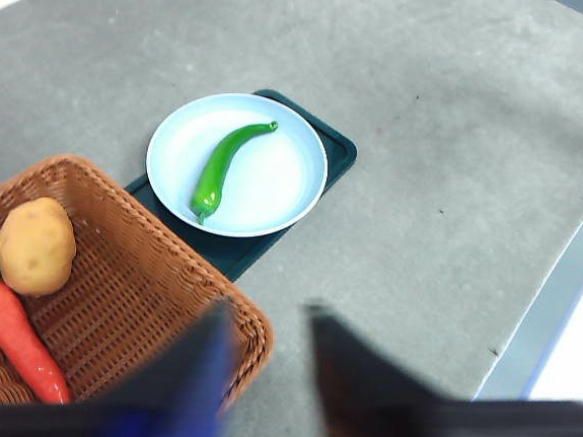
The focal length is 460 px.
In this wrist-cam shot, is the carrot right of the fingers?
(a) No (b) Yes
(a) No

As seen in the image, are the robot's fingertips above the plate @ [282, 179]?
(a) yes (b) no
(b) no

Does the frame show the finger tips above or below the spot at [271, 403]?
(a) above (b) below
(a) above

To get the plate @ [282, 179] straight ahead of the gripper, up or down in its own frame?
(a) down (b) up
(a) down

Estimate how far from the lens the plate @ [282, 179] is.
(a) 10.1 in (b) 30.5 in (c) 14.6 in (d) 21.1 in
(d) 21.1 in

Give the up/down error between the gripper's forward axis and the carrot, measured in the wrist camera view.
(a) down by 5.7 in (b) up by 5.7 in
(a) down by 5.7 in

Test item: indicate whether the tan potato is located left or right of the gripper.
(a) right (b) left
(b) left

